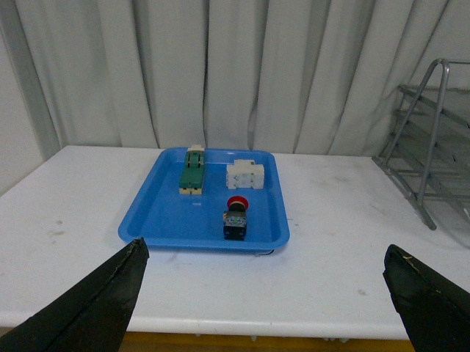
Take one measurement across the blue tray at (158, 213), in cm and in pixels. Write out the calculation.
Real span ~ 26.0 cm
Edge pixels: (136, 195), (284, 204)
Span in pixels = sqrt((284 - 136)**2 + (204 - 195)**2) = 148 px
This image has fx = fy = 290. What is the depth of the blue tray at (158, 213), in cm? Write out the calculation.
Distance from the camera = focal length * real span / span in pixels = 290 * 26.0 / 148 = 50.9 cm
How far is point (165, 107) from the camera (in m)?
0.681
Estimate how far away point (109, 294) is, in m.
0.076
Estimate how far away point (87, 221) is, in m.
0.504
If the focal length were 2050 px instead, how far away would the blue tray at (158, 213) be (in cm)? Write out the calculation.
Distance from the camera = focal length * real span / span in pixels = 2050 * 26.0 / 148 = 360.1 cm
